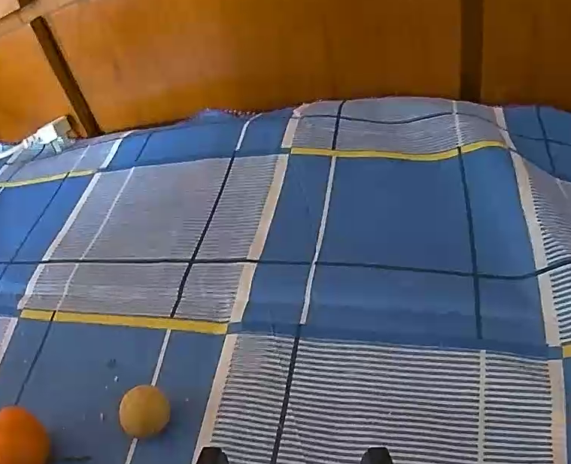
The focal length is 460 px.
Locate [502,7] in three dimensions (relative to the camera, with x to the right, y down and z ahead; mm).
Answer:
(169, -192, 315)

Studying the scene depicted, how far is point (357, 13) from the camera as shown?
350 millimetres

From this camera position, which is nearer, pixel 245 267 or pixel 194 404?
pixel 194 404

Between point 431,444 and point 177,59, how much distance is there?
378 mm

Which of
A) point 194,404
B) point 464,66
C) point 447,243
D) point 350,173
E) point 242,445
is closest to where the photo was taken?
point 242,445

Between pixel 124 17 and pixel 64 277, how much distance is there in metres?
0.242

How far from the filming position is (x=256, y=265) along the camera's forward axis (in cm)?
27.6

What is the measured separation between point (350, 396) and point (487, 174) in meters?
0.175

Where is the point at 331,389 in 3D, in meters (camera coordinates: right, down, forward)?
(0.022, 0.075, 0.212)

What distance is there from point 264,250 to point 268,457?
0.129 meters

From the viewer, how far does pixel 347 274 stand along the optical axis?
0.258 meters

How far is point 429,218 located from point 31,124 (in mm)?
447

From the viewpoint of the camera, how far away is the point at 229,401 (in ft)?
0.704

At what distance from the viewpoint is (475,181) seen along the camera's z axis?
289mm

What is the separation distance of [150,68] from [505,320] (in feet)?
1.221

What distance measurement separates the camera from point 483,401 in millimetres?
192

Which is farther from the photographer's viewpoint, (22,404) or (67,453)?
(22,404)

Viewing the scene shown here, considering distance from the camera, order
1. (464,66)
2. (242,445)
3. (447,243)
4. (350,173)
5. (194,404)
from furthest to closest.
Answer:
(464,66), (350,173), (447,243), (194,404), (242,445)

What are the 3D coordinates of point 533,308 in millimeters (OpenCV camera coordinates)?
(131, 35, 218)

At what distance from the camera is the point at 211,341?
9.59 inches

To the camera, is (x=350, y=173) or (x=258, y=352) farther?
(x=350, y=173)

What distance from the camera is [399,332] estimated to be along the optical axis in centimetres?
22.6

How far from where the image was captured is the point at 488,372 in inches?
7.89
